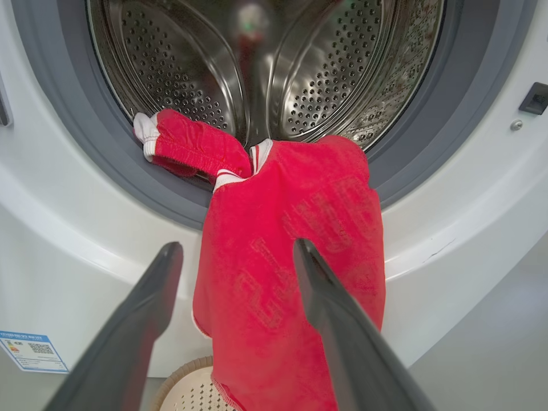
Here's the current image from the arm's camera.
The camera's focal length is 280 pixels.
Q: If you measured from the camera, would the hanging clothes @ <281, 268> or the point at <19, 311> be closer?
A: the hanging clothes @ <281, 268>
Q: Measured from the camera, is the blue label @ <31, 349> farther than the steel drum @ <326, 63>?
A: no
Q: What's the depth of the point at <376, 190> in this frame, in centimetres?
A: about 23.8 cm
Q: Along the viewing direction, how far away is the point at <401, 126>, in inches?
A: about 10.0 in
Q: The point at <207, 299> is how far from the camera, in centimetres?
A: about 22.5 cm
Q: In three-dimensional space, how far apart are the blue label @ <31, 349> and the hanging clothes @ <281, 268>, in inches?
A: about 13.3 in
